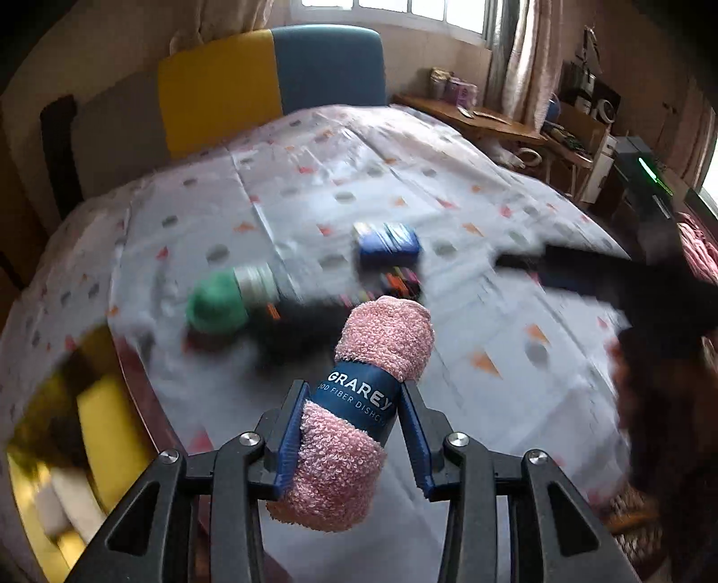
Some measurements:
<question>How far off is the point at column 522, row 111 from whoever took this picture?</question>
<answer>0.996 m</answer>
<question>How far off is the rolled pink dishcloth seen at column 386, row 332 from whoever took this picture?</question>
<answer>0.130 m</answer>
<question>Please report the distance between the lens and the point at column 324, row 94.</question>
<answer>0.679 m</answer>
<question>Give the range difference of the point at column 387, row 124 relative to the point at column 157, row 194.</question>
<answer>0.097 m</answer>
